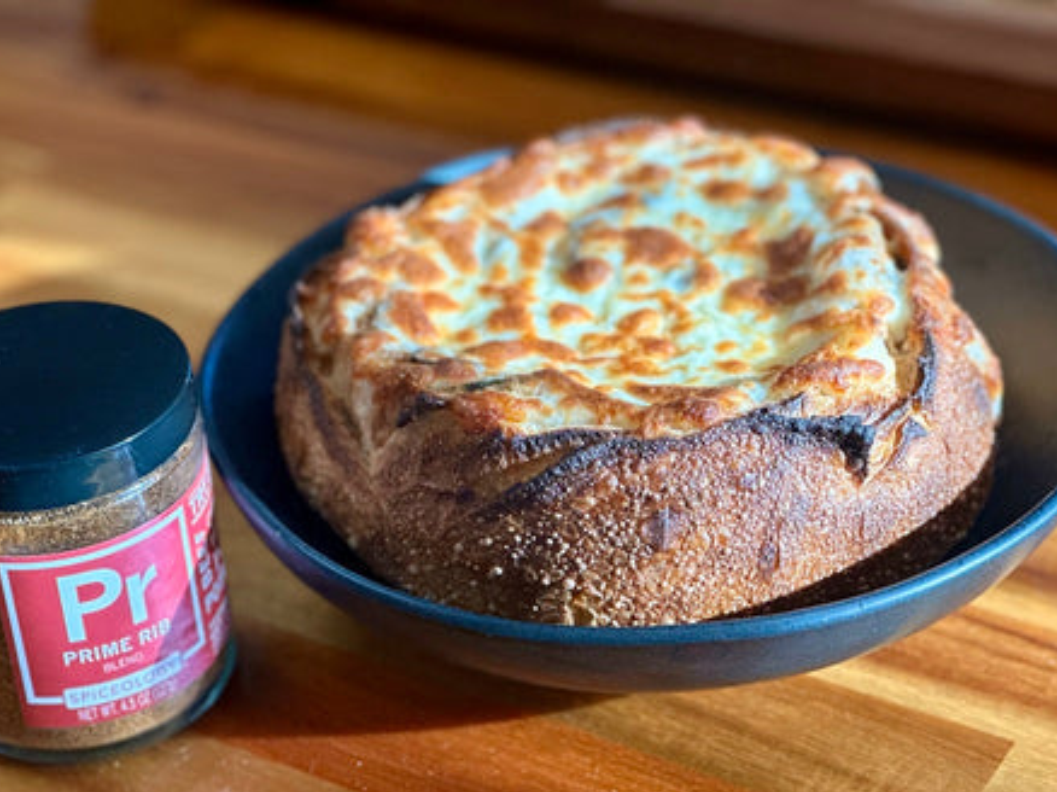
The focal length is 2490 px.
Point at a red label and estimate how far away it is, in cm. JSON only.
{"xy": [117, 616], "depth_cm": 59.8}
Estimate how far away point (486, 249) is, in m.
0.692
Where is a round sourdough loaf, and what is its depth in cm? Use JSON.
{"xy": [638, 380], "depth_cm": 63.1}
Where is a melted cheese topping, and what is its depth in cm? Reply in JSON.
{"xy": [628, 283], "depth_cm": 67.4}
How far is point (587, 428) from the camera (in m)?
0.607
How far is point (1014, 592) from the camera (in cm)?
68.3
